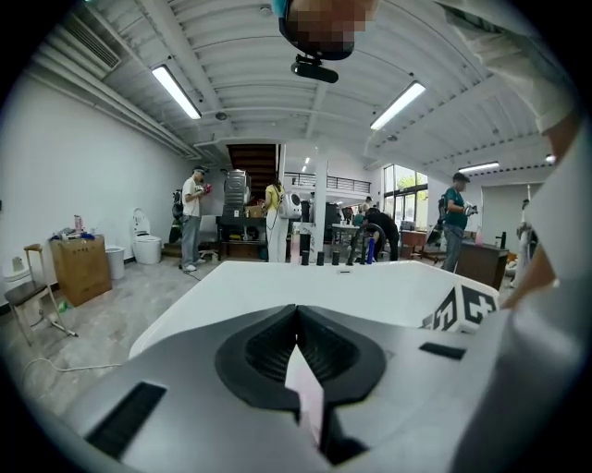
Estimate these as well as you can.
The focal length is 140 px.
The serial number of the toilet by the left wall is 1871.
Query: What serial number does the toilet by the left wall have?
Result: It's 1871.
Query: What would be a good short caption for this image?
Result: A gripper's fisheye view of people at work in a bright white room.
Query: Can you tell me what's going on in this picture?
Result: A wide fisheye view from behind a grey and black gripper shows a white table in a busy workshop-like room, with several people standing or working in the background and a toilet by the left wall.
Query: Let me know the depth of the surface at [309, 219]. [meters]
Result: The camera is 3.63 m from the surface at [309, 219].
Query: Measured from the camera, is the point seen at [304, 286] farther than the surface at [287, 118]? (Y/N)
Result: N
